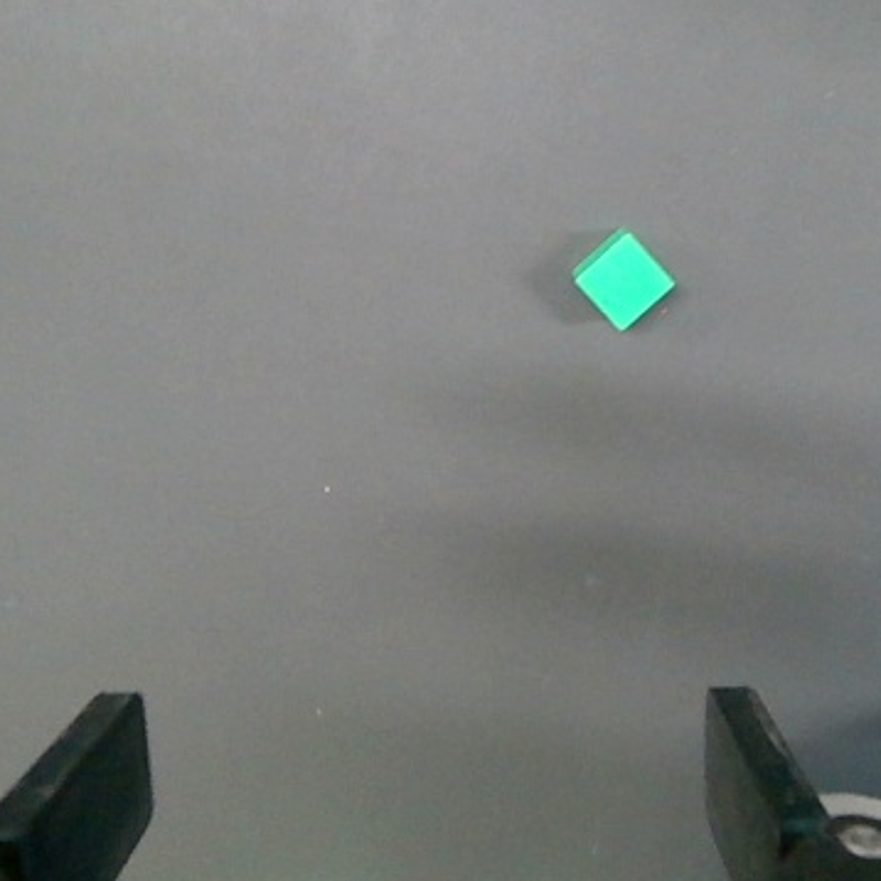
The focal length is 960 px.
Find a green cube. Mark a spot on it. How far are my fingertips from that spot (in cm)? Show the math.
Where the fingertips would meet: pixel (430, 752), depth ≈ 16.4 cm
Green cube: pixel (621, 276), depth ≈ 48.4 cm
Ahead = object depth - fingertip depth = 48.4 - 16.4 = 32.0 cm
Right of the fingertips ≈ 7.7 cm
Down from the fingertips ≈ -12.1 cm
Straight-line distance = sqrt(ahead^2 + right^2 + down^2) = sqrt(32.0^2 + 7.7^2 + (-12.1)^2) = 35.1 cm
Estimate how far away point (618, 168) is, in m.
0.49
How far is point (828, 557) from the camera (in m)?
0.54
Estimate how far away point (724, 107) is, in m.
0.48
